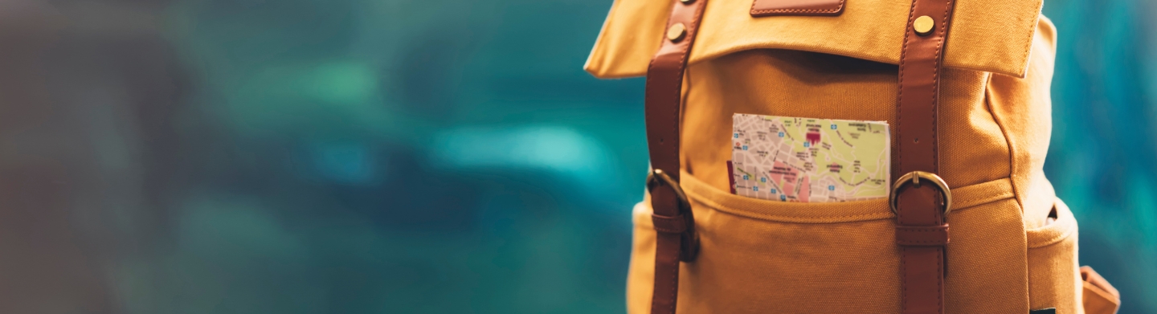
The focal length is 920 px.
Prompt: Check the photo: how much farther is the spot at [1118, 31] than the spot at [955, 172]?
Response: 27.0 cm

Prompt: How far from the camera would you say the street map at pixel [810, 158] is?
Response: 63.6 cm

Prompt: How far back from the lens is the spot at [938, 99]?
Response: 59.7 cm

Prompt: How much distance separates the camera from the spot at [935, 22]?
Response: 59.3 cm

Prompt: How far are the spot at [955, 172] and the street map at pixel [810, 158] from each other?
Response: 9.4 cm

